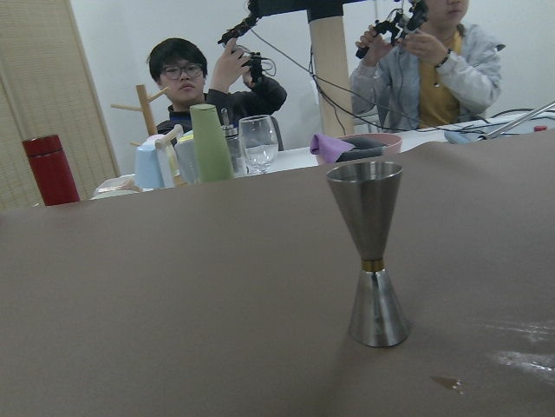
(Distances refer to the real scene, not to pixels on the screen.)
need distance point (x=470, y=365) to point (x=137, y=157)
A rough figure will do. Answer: I'd say 769mm.
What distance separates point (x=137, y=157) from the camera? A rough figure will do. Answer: Point (x=137, y=157) sits about 856mm away.
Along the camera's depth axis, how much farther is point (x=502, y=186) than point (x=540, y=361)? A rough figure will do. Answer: Approximately 270mm.
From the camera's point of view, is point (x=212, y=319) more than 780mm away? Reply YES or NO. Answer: NO.
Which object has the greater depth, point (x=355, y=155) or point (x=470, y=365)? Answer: Point (x=355, y=155) is further.
